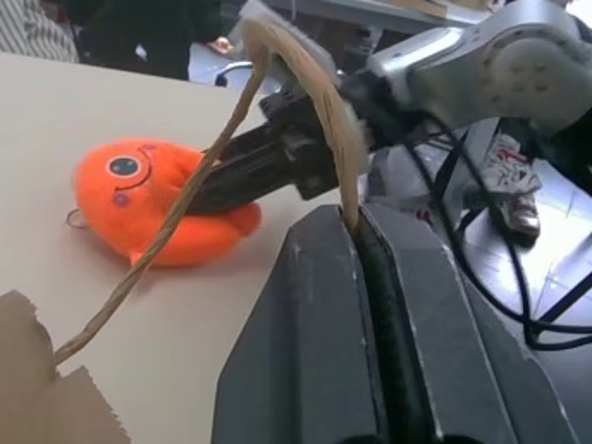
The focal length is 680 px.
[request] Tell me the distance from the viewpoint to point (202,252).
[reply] Roughly 16.7 inches from the viewpoint.
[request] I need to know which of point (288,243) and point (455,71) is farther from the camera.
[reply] The more distant is point (455,71).
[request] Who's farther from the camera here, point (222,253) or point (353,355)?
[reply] Looks like point (222,253).
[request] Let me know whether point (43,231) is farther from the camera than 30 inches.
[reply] No
